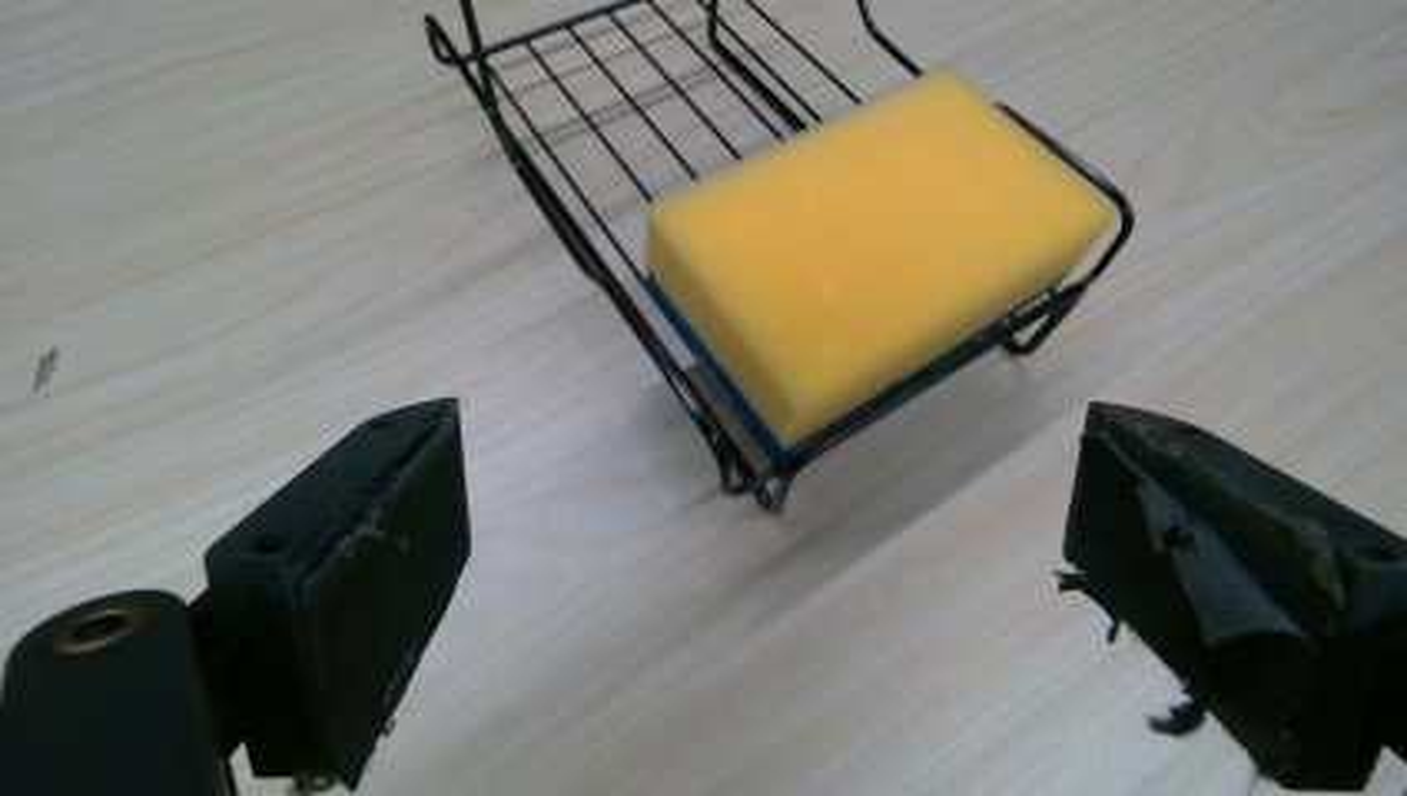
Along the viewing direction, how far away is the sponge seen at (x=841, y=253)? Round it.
18 centimetres
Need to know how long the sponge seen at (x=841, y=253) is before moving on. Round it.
11 centimetres
